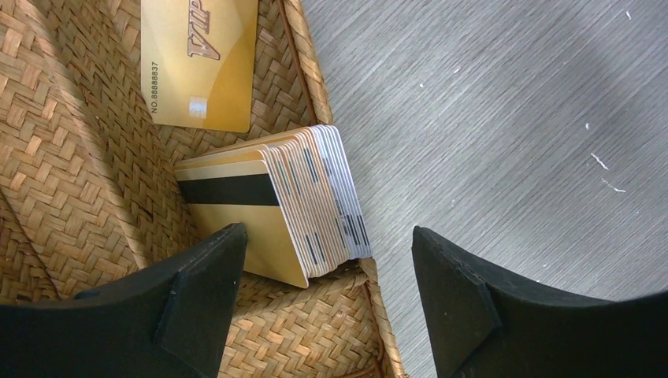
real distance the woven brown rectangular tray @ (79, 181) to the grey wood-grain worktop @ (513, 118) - 24.2 cm.
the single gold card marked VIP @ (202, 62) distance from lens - 16.9 cm.
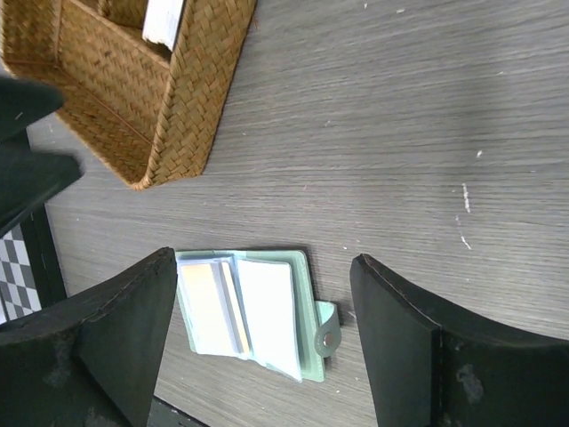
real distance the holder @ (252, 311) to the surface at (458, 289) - 16.2 cm.
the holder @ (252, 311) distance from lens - 32.1 cm.
